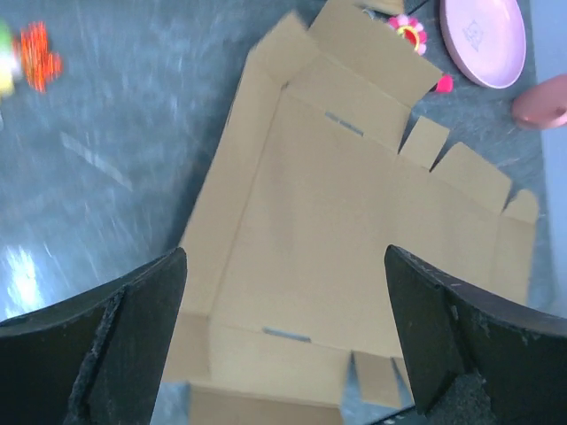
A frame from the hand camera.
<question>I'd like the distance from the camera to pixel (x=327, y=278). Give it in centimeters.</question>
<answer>39.7 cm</answer>
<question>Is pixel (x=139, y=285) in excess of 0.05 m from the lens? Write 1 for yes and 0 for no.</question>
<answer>1</answer>
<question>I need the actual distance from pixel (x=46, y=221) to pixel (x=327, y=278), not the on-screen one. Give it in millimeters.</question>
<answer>276 mm</answer>
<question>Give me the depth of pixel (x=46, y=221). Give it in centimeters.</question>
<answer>27.4 cm</answer>
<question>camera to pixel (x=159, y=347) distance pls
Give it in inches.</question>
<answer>4.7 in</answer>
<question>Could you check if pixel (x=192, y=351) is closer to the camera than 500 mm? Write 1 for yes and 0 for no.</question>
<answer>1</answer>
